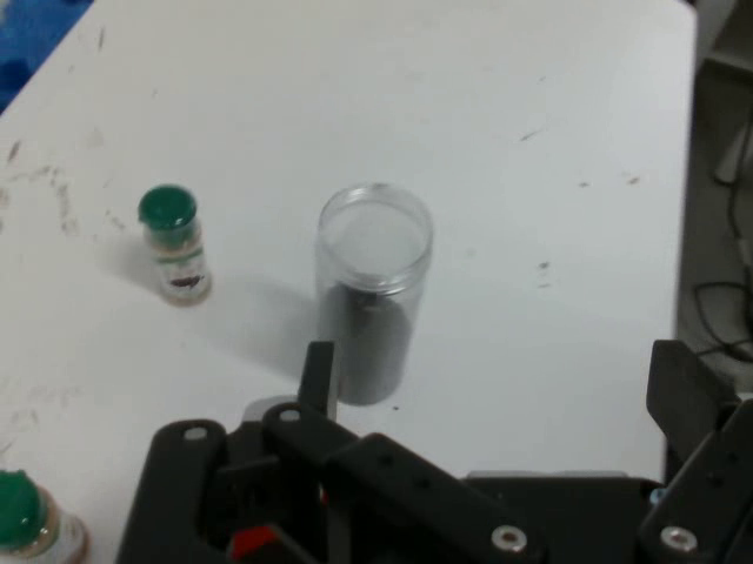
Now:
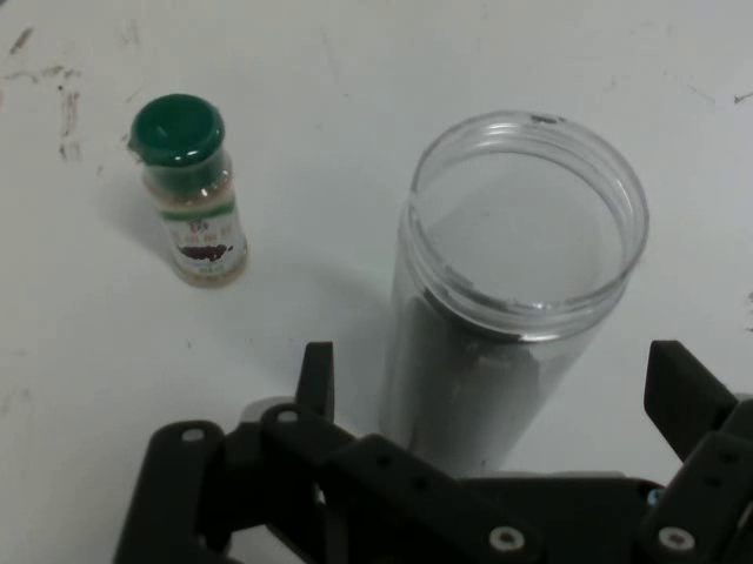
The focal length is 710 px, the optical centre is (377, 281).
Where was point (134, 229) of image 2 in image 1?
[128, 275]
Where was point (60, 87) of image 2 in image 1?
[52, 182]
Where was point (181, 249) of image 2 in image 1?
[170, 281]
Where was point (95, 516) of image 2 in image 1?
[142, 460]
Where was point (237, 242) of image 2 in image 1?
[206, 273]
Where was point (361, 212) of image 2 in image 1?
[284, 243]
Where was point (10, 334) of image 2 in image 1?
[56, 356]
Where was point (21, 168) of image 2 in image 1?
[36, 243]
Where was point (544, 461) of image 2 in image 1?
[422, 382]
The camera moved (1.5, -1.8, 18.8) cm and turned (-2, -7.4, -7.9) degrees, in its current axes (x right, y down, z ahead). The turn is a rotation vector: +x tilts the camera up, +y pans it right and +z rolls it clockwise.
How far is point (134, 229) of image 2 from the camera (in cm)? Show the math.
Same point in image 1: (128, 275)
Lens distortion: small
Without the rotation = (128, 275) rotated by (2, 7.4, 7.9) degrees = (231, 224)
Shift in x = 231 - 134 = 97 px
Pixels from centre = 231 - 377 = -146 px
Depth = (focal length * move right - pixels from centre * move ahead) / shift = (710 * 1.5 - (-146) * 18.8) / 97 = (1065 - (-2744.8)) / 97 = 3809.8 / 97 = 39.3 cm
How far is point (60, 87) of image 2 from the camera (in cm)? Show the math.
Same point in image 1: (52, 182)
Lens distortion: small
Without the rotation = (52, 182) rotated by (2, 7.4, 7.9) degrees = (173, 126)
Shift in x = 173 - 60 = 113 px
Pixels from centre = 173 - 377 = -204 px
Depth = (focal length * move right - pixels from centre * move ahead) / shift = (710 * 1.5 - (-204) * 18.8) / 113 = (1065 - (-3835.2)) / 113 = 4900.2 / 113 = 43.4 cm
